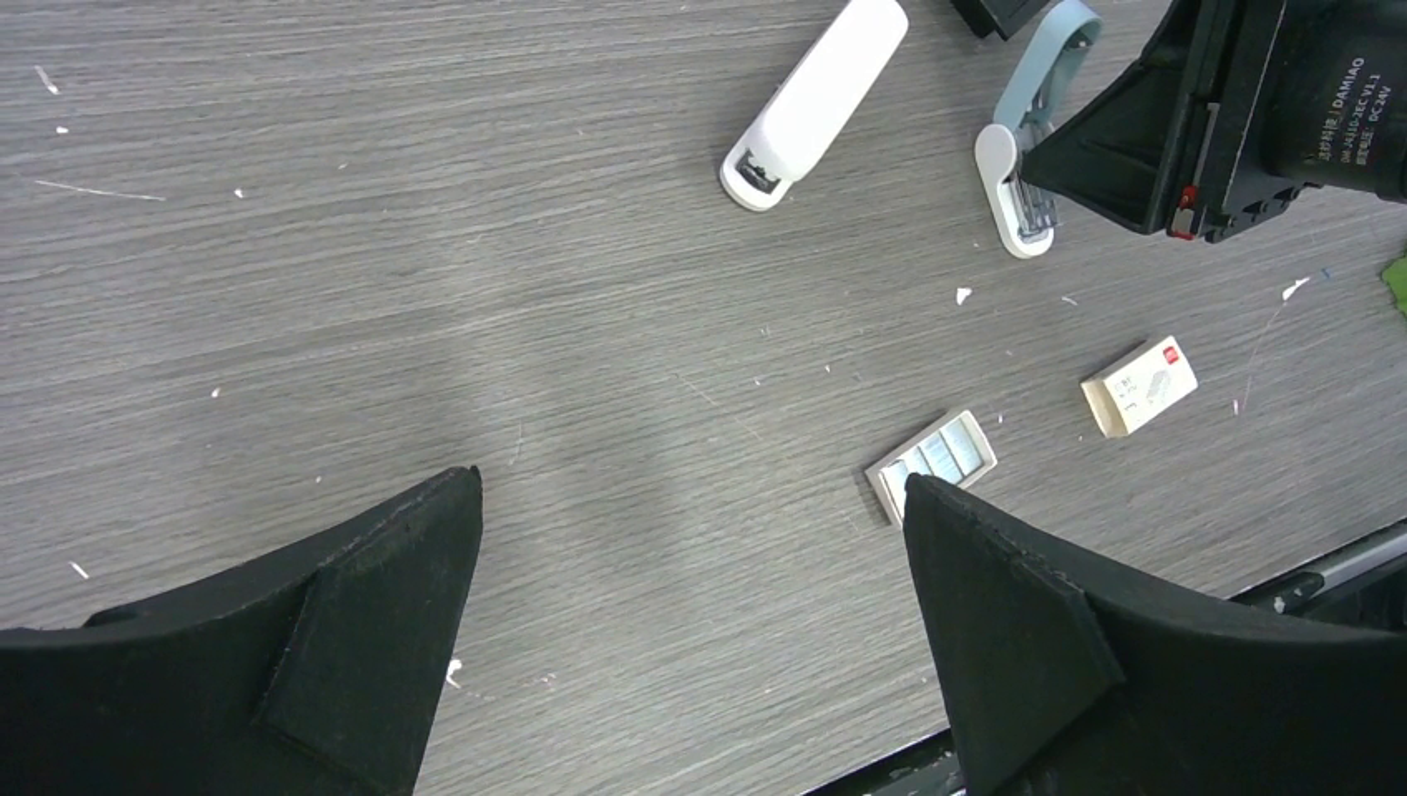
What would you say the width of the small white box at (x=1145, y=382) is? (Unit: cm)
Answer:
Approximately 3.4 centimetres.
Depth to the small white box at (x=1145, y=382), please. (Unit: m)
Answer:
The depth is 0.355 metres.
